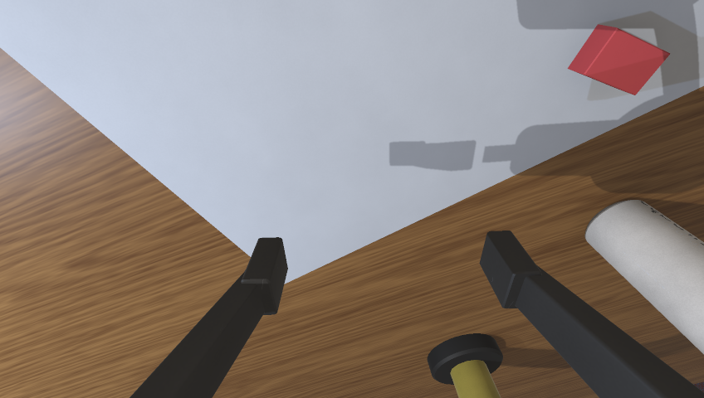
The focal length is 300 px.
I want to know how far the spot at 37,334 is from the spot at 478,274. Report lengths in m.
Answer: ~0.408 meters
how far between the block at pixel 618,59 and the can at pixel 655,261
Report lengths in m.
Answer: ~0.147 meters
Let me know the depth of the block at pixel 618,59. Report lengths in m.
Answer: ~0.168 meters
What is the true 3D distance from the spot at 467,36 to the spot at 19,328? Report lengths in m.
Answer: ~0.418 meters
